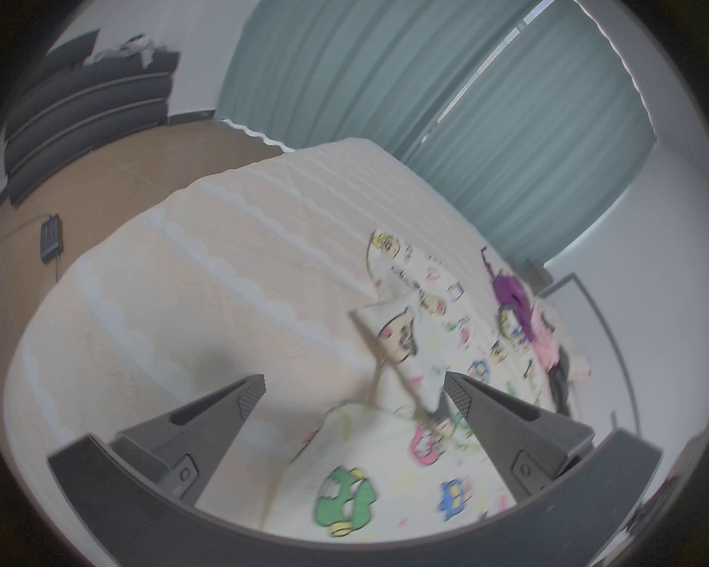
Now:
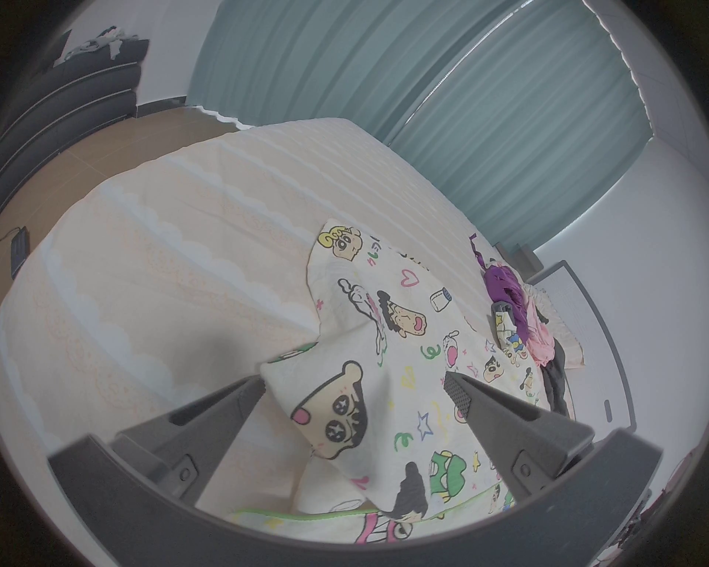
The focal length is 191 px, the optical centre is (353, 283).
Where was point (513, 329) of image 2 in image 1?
[518, 326]
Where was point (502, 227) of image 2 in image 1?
[513, 241]
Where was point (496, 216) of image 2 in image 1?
[507, 231]
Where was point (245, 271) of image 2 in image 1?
[330, 257]
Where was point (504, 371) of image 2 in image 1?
[508, 355]
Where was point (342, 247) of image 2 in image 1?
[388, 248]
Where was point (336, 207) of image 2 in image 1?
[377, 220]
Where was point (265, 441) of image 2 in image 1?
[354, 361]
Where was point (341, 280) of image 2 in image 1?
[392, 268]
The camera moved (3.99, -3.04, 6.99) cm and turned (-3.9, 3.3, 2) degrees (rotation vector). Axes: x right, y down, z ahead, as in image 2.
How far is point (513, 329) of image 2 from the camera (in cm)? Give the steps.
Same point in image 1: (518, 326)
Lens distortion: too large to triangulate
Estimated depth ≈ 28.7 cm
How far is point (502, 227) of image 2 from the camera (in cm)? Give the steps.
Same point in image 1: (513, 241)
Lens distortion: too large to triangulate
Estimated depth ≈ 138.9 cm
